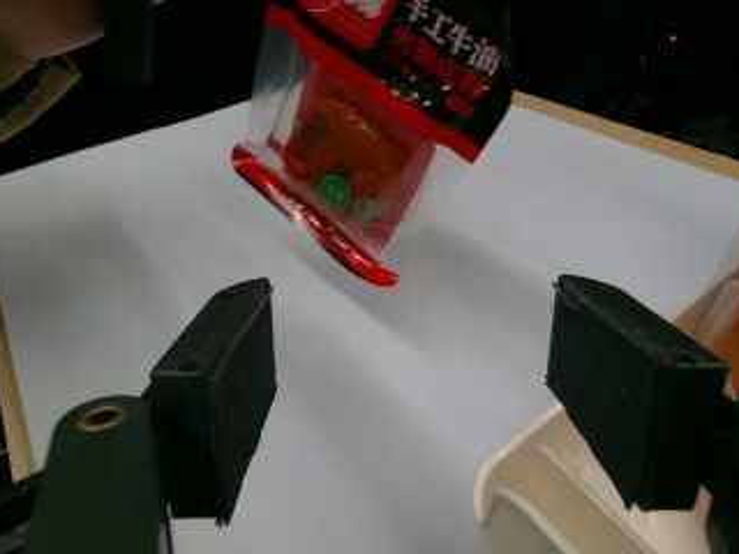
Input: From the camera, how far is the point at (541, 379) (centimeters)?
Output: 26.5 cm
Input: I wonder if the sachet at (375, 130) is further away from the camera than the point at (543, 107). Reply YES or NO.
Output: NO
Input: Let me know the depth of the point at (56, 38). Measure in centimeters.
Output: 26.0 cm
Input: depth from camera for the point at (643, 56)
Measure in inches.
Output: 67.7 in
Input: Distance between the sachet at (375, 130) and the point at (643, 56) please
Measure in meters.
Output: 1.904 m
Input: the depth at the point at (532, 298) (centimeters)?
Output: 31.3 cm
